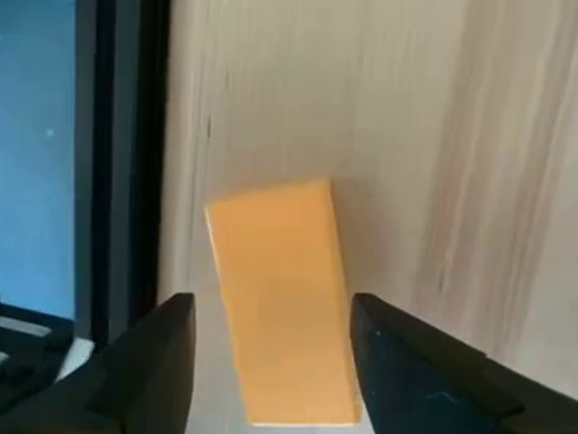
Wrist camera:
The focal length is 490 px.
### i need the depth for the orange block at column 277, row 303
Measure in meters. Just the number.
0.120

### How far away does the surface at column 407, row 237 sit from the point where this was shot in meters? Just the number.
0.129

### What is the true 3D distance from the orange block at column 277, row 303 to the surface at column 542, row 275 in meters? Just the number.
0.064

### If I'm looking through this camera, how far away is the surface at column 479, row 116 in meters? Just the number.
0.120

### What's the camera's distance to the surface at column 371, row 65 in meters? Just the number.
0.123

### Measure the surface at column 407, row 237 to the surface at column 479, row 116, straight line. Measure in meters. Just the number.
0.033

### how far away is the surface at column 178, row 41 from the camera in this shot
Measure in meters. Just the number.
0.132

